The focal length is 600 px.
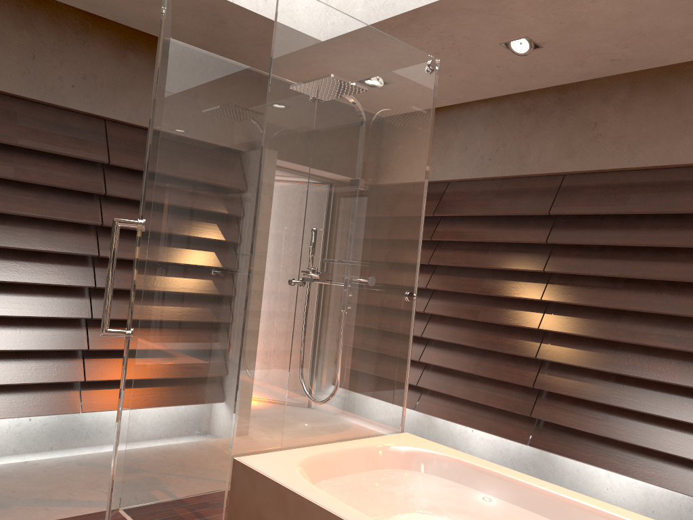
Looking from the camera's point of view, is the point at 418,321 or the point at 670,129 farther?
the point at 418,321

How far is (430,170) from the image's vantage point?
4.84 m

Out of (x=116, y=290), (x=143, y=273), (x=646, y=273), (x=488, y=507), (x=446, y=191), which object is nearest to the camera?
(x=488, y=507)

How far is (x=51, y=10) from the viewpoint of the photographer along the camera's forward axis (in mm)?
3464

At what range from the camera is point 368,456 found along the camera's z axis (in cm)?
240

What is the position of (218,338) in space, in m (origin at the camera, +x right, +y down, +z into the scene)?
(-0.65, 0.40, 3.06)

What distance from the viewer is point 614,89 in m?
3.76

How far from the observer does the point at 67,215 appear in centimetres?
351

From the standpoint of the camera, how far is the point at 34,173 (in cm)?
340

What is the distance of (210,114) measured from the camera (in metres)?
2.97

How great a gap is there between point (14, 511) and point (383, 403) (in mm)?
1685

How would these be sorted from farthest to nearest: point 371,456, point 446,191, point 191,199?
point 446,191, point 191,199, point 371,456

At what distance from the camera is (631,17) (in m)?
2.80

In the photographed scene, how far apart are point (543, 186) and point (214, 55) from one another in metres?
2.36

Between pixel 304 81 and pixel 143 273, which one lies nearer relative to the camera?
pixel 304 81

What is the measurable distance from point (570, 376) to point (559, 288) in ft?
1.84

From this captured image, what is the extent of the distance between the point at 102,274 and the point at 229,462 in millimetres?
2017

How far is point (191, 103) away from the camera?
9.52 ft

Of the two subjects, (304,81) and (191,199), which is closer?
(304,81)

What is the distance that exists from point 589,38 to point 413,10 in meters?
0.93

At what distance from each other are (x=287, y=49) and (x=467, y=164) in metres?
2.63

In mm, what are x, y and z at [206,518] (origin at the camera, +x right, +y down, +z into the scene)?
(-641, 1185, 2754)

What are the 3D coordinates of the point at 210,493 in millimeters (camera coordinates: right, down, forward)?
(-693, 1188, 3048)
